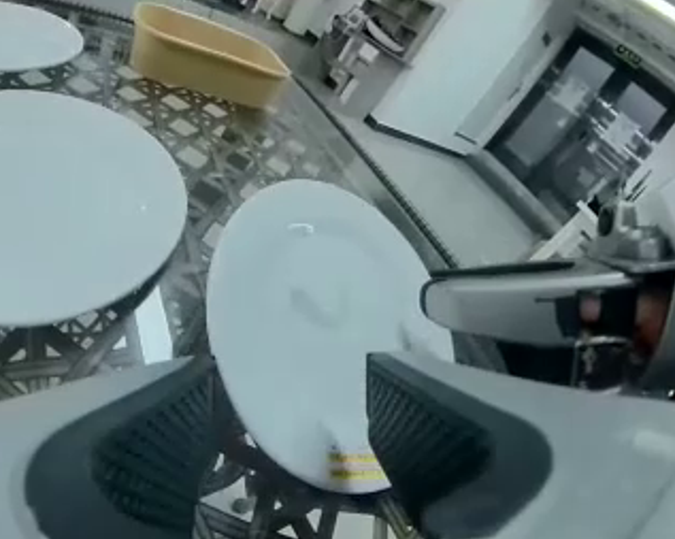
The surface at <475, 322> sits 15.9 centimeters from the camera.
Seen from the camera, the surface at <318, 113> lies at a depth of 40.0 centimeters.
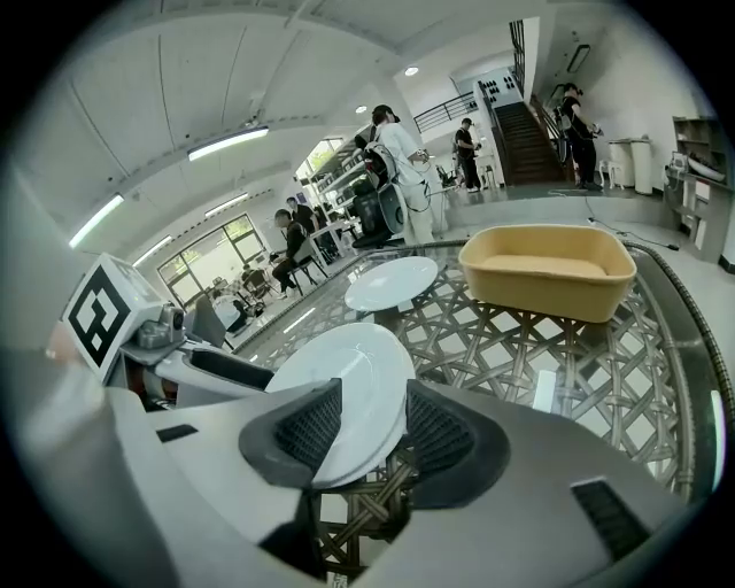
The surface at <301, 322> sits 32.2 centimeters from the camera.
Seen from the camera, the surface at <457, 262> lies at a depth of 27.2 centimeters.
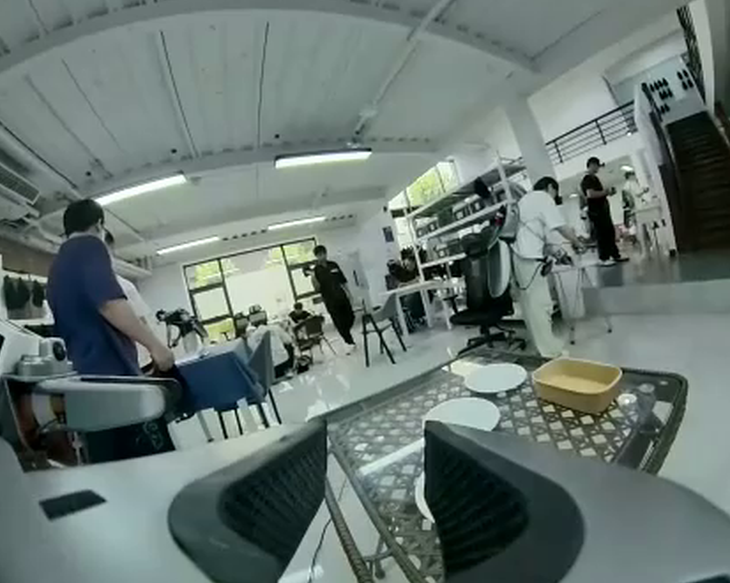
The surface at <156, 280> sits 442.1 centimeters from the camera.
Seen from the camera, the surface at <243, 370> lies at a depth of 148.1 centimeters.
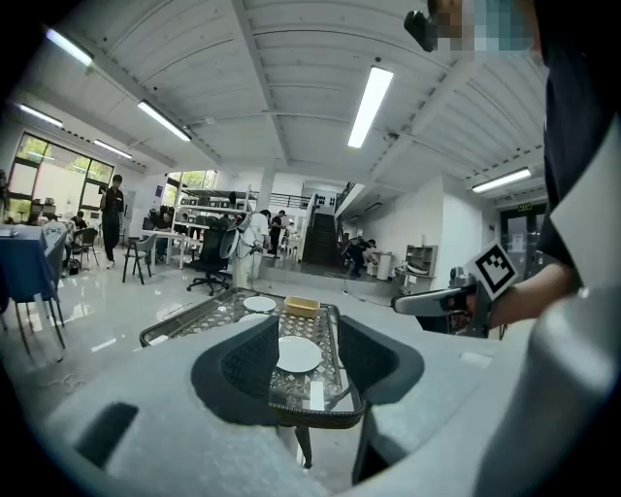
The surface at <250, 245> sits 205.3 centimeters from the camera.
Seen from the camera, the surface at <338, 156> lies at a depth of 280.8 centimeters.
